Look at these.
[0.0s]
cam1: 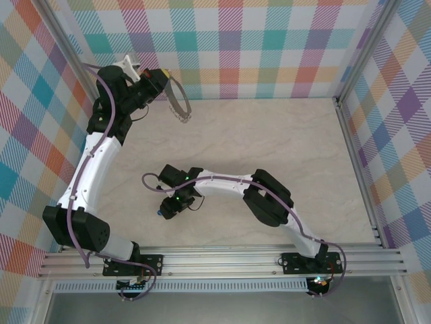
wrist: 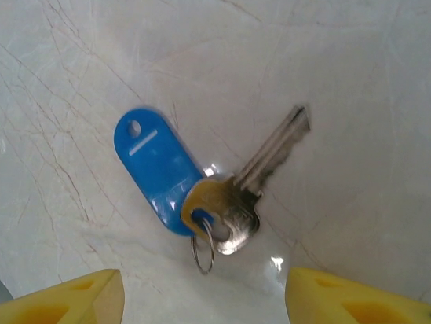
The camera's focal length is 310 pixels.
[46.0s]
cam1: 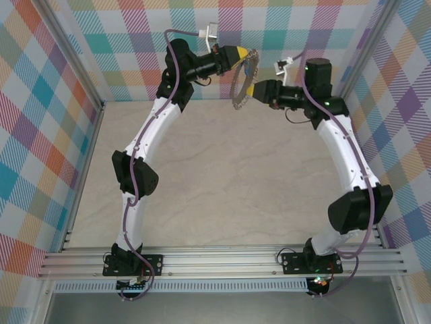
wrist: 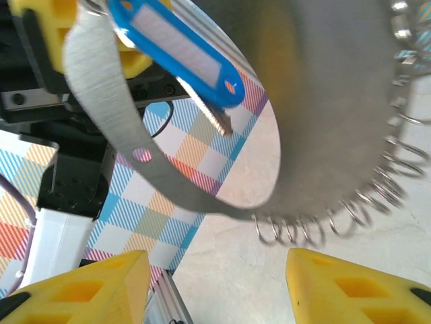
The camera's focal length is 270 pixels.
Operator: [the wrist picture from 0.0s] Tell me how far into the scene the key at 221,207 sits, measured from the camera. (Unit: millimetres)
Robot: 100
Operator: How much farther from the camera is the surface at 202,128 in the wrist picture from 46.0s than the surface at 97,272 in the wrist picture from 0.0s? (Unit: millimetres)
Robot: 759
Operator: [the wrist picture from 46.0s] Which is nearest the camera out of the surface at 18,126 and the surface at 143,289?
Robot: surface at 143,289
